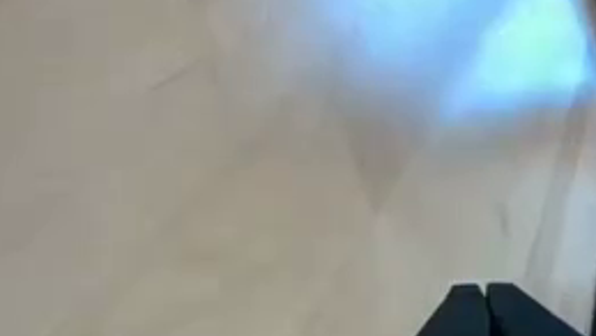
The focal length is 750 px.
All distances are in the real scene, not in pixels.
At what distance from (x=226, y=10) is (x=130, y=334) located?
0.222ft

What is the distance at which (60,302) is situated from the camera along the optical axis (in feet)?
0.377

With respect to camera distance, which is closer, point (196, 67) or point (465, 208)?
point (196, 67)

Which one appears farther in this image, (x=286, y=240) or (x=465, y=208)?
(x=465, y=208)

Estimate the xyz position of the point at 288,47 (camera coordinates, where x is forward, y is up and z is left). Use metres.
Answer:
(0.170, 0.027, 0.001)

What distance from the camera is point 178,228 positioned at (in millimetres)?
136

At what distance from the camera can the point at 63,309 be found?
11.5 cm

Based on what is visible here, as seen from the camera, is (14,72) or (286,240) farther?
(286,240)

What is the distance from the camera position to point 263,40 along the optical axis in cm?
16.4

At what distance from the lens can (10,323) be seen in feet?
0.354

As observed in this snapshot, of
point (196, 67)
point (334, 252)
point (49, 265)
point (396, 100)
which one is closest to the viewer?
point (49, 265)

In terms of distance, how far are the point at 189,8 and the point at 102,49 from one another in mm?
24

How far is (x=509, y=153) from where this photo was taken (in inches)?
11.12

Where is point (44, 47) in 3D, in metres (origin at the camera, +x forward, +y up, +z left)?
(0.119, 0.018, 0.037)

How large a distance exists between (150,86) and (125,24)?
11 mm

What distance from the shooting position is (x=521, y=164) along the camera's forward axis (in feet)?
0.955

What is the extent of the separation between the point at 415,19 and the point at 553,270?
0.138 metres

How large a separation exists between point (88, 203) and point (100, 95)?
1.8cm

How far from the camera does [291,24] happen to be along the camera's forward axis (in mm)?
173

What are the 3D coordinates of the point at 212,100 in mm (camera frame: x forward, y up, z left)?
(148, 13, 16)

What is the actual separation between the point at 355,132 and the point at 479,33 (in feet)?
0.367

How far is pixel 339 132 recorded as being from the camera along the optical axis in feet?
0.598

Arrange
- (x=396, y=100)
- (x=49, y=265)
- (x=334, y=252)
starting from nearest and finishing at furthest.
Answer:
(x=49, y=265), (x=334, y=252), (x=396, y=100)
